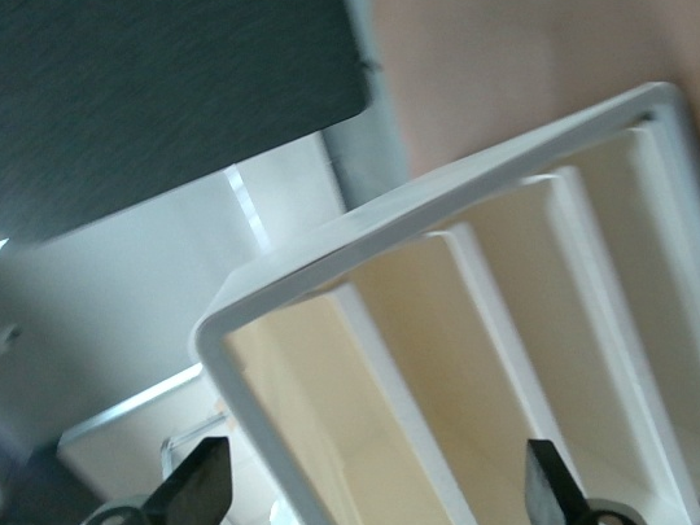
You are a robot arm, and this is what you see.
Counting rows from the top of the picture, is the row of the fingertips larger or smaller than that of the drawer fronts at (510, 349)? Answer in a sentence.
The row number is larger for the fingertips.
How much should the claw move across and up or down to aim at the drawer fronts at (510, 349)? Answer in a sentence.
You point straight at the drawer fronts at (510, 349) after moving 6.5 cm to the right and 1.3 cm up.
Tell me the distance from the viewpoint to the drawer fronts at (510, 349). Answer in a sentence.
Seen from the camera, the drawer fronts at (510, 349) lie at a depth of 27.5 cm.
